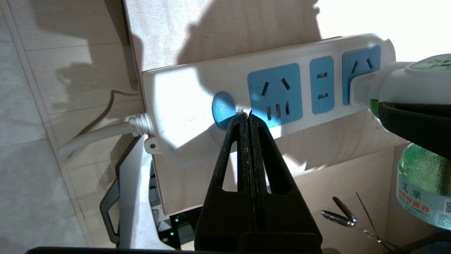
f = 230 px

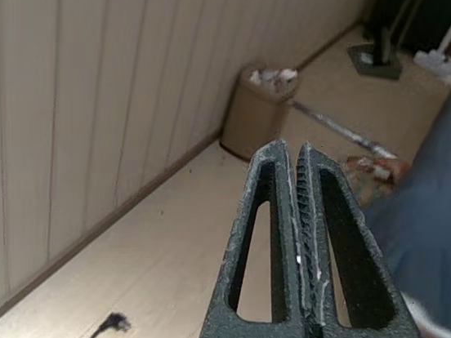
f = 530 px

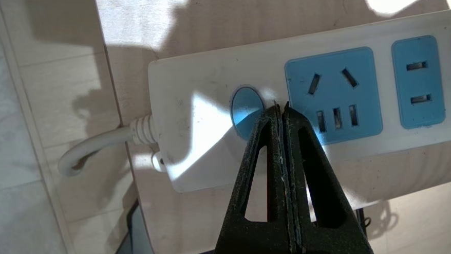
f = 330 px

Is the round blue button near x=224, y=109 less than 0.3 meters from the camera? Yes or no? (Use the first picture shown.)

yes

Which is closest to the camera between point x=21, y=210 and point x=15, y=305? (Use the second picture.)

It looks like point x=21, y=210 is nearer.

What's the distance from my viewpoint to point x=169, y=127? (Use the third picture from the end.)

About 0.126 meters.

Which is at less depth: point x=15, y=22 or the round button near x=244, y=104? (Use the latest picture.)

It's the round button near x=244, y=104.

